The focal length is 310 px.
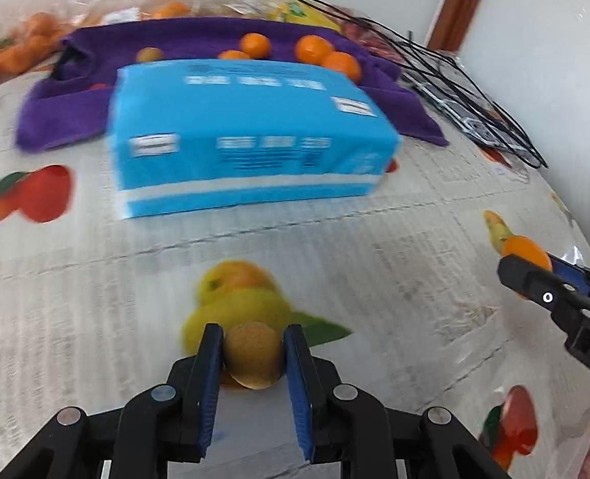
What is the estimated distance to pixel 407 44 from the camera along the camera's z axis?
450 mm

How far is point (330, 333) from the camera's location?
14.5 cm

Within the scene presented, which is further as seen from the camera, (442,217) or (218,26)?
(218,26)

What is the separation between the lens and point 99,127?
17.6cm

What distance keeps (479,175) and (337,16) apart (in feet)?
1.055

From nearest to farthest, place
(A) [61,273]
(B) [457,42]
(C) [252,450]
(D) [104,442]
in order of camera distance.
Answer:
(D) [104,442]
(C) [252,450]
(A) [61,273]
(B) [457,42]

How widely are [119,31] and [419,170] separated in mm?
363

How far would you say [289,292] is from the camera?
0.155m

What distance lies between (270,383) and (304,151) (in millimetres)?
111

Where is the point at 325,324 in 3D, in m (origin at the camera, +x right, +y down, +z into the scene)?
(0.015, 0.041, 0.147)

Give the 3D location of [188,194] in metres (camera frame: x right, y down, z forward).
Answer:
(-0.055, -0.024, 0.156)

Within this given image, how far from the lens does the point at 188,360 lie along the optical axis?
8.8cm

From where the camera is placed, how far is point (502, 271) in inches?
6.07

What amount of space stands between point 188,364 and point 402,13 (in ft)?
2.431

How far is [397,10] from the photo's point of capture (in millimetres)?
517

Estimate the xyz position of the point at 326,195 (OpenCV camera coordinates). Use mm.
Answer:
(20, -28, 199)

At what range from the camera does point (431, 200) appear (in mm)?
239

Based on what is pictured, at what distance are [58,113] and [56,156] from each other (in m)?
0.032

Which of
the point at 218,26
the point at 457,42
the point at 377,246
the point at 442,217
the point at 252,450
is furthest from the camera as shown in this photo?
the point at 457,42

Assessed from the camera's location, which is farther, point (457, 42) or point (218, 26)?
point (457, 42)

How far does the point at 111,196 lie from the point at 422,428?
186 mm

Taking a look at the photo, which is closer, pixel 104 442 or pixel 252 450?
pixel 104 442

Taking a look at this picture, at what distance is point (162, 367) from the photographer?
11.4 centimetres
